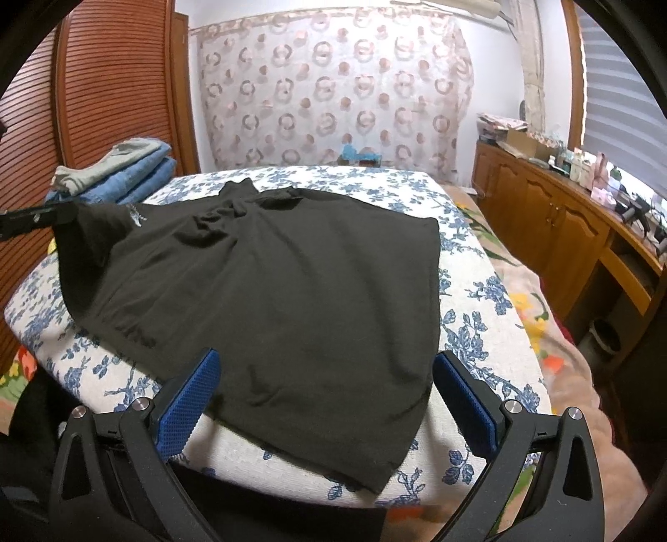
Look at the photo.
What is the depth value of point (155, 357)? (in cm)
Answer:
13.1 centimetres
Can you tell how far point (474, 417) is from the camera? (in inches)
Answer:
2.6 inches
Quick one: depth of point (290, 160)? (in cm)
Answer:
203.7 centimetres
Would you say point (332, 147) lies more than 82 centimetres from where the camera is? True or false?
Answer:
True
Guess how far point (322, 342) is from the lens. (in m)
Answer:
0.144 metres
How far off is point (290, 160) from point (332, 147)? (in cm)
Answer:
38.0 centimetres
